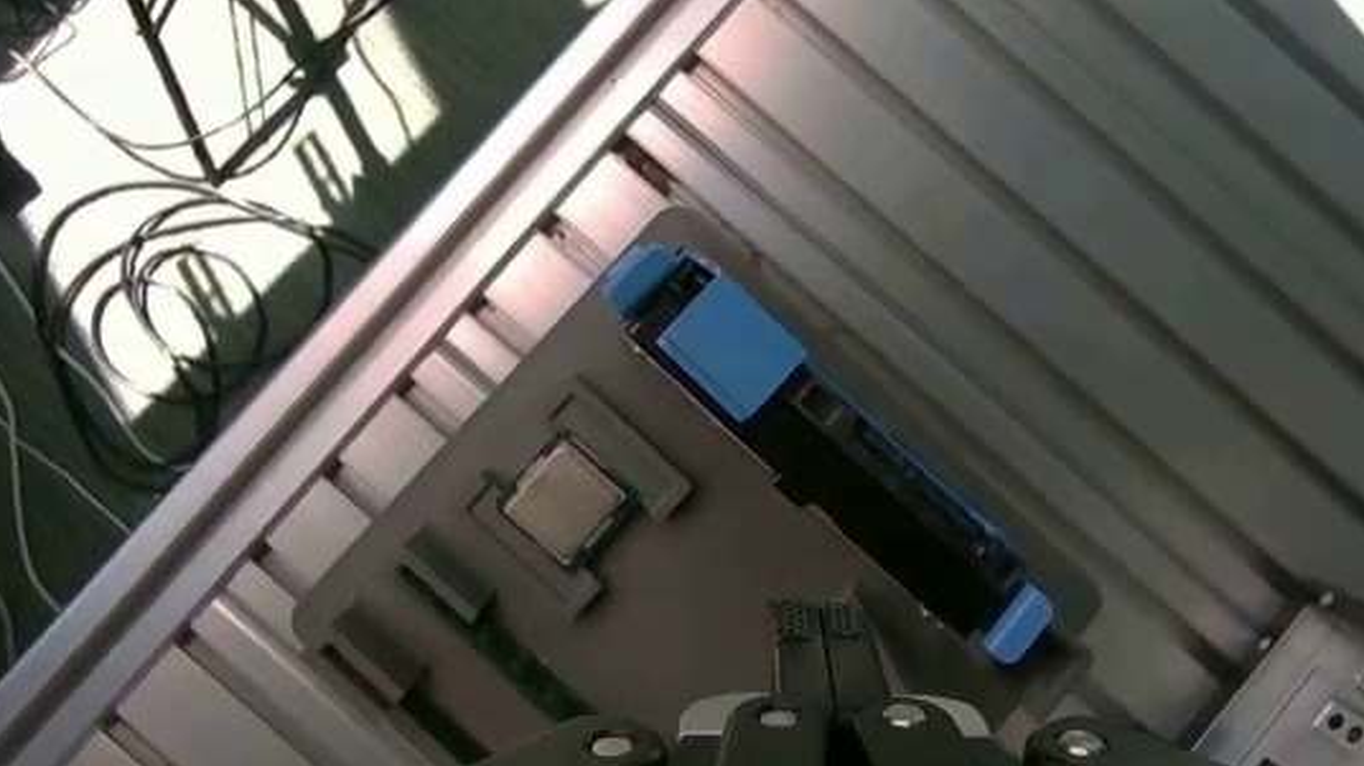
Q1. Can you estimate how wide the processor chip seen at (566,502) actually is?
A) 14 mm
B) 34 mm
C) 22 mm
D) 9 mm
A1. B

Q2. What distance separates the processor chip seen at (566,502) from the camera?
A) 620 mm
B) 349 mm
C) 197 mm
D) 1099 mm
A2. B

